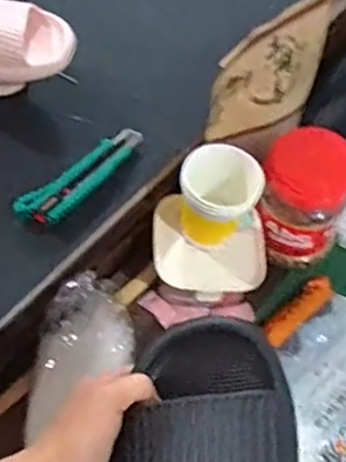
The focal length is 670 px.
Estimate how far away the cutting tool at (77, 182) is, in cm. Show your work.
Edges: (20, 220), (142, 136)
Real span across the view ≈ 14.9 cm
Apparent span = √((142 − 20)² + (220 − 136)²) = 148 px
Distance from the camera = focal length × real span ÷ apparent span = 670 × 14.9 ÷ 148 = 67.5 cm
